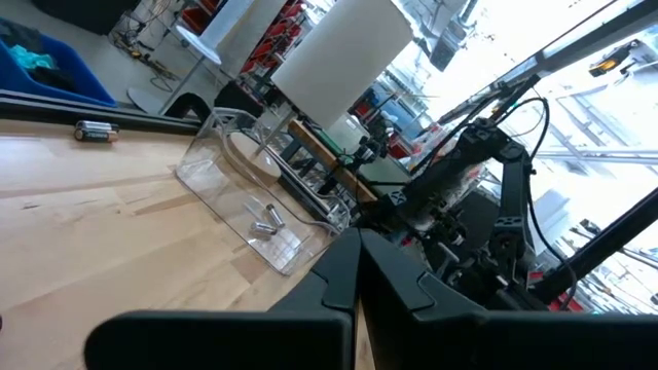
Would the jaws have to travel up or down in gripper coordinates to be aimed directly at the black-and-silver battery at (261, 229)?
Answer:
Go down.
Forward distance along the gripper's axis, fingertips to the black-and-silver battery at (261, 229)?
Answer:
Around 38.0 centimetres forward.
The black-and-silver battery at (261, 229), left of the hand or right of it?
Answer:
For the black-and-silver battery at (261, 229), it's left.
